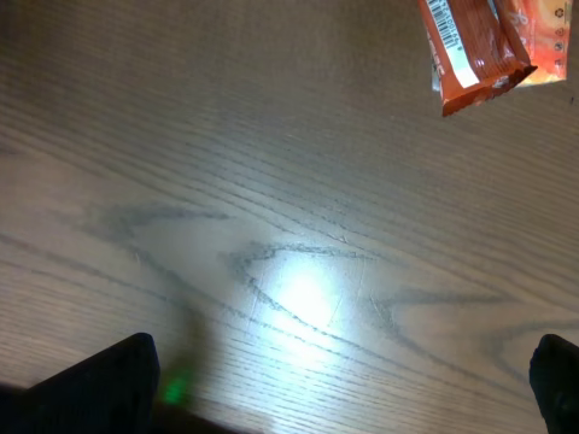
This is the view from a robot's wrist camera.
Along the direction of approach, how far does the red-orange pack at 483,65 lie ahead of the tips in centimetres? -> 14.4 centimetres.
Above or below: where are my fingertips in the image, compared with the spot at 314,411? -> The fingertips appear above the spot at 314,411 in the image.
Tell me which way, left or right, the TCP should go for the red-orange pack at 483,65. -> Easy: right.
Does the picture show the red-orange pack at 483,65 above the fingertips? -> Yes.
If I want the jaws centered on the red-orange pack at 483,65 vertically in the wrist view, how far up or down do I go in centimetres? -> About 5.4 centimetres up.
